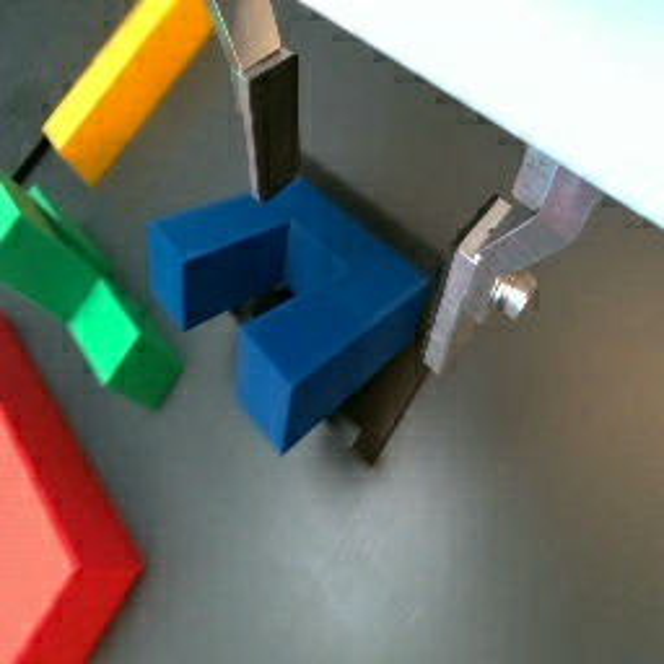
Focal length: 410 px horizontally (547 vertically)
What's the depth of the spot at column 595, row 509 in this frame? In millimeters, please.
Roughly 188 millimeters from the viewpoint.
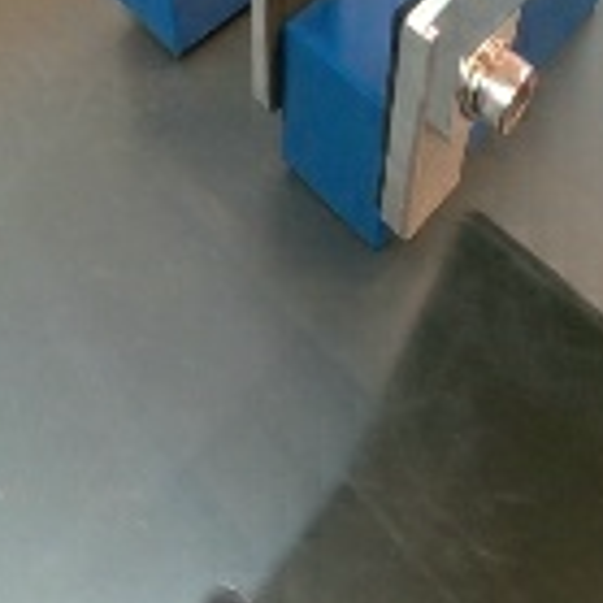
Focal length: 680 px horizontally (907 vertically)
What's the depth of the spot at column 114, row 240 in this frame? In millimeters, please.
Roughly 153 millimeters from the viewpoint.
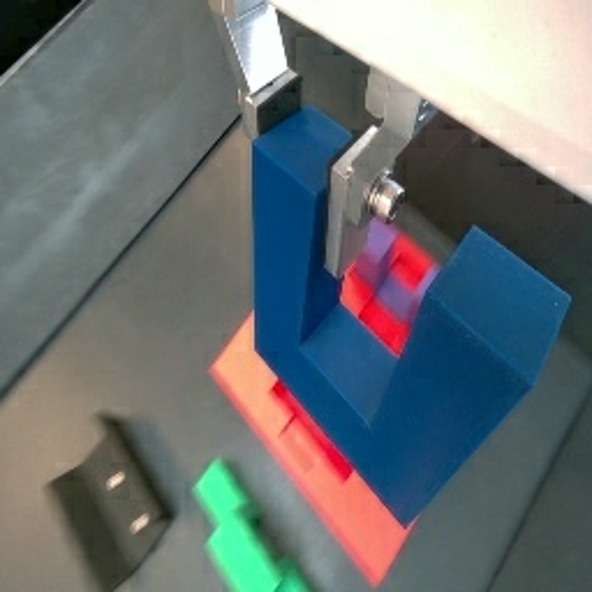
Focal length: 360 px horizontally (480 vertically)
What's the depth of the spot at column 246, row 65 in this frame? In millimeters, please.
Roughly 119 millimeters from the viewpoint.
